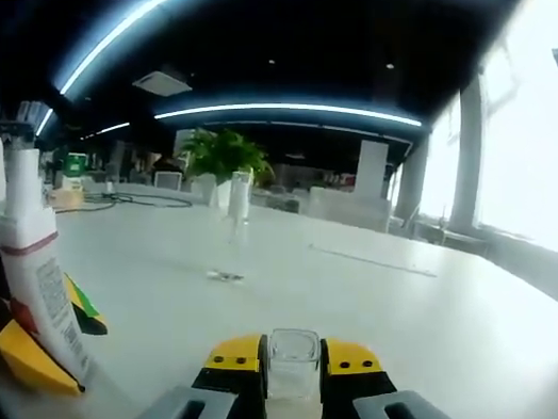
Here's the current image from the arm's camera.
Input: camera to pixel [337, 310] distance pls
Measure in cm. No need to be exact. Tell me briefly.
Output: Pixel [337, 310] sits 21cm from the camera.
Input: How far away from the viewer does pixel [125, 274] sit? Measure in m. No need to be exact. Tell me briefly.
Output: The camera is separated from pixel [125, 274] by 0.20m.
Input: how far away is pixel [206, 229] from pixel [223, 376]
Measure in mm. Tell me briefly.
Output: In the real scene, pixel [223, 376] and pixel [206, 229] are separated by 452mm, point to point.
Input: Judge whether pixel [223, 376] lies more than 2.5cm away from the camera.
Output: yes
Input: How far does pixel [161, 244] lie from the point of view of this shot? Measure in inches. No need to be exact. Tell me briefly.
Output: Pixel [161, 244] has a depth from the camera of 13in.
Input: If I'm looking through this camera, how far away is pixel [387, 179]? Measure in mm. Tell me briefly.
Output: Along the camera's viewing axis, pixel [387, 179] is 4984mm out.
